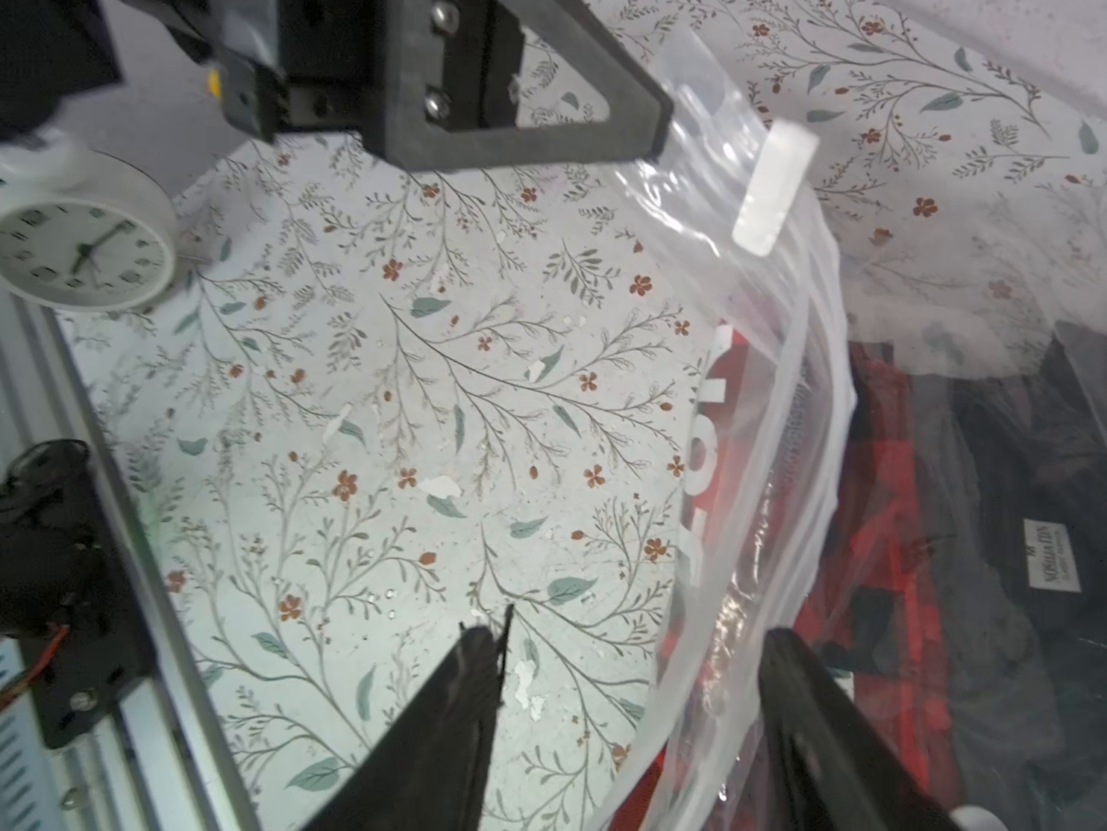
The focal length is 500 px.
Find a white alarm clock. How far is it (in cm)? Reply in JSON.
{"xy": [76, 228], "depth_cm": 37.1}
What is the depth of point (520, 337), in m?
0.376
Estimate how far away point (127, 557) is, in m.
0.359
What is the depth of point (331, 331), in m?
0.402
